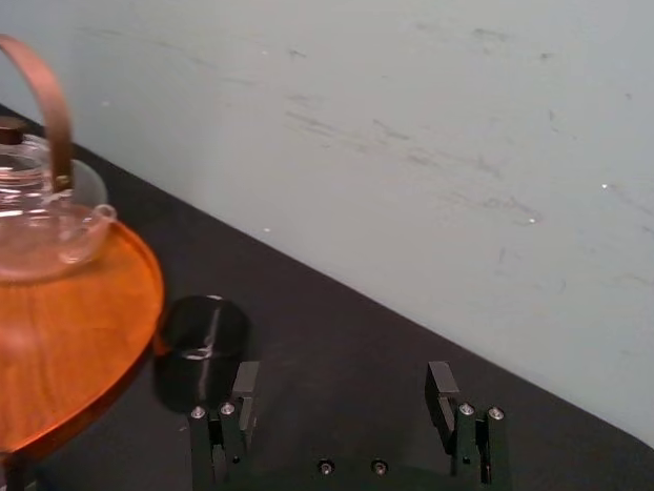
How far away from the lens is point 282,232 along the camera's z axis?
0.509 metres

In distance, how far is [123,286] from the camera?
1.261 feet

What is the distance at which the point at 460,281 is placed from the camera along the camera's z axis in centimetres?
42.8

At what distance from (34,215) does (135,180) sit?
256mm

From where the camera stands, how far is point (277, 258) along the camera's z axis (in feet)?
1.636

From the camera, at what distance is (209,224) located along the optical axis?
52.6 cm

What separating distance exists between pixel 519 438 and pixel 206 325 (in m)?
0.285

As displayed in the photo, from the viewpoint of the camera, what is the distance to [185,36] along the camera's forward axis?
1.565ft

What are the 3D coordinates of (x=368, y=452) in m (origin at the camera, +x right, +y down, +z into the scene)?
(0.031, 0.156, 0.308)

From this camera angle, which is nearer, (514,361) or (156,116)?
(514,361)

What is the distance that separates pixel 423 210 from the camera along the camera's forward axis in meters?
0.419

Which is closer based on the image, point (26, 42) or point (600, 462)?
point (600, 462)

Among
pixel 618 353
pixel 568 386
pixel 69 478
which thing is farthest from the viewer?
pixel 568 386

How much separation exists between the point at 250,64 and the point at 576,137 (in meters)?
0.328

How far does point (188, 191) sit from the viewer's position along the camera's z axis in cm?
55.7

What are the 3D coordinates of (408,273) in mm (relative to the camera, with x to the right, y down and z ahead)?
(89, 31, 452)

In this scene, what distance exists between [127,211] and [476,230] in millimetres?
399

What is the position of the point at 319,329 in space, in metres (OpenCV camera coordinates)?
(-0.008, 0.083, 0.410)

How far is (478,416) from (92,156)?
63.1cm

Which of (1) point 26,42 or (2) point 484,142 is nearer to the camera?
(2) point 484,142

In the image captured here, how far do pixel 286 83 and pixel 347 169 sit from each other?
112mm

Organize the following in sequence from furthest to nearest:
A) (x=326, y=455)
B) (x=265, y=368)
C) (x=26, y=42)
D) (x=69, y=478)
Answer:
(x=26, y=42) → (x=265, y=368) → (x=326, y=455) → (x=69, y=478)

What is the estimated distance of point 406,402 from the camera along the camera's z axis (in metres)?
0.358
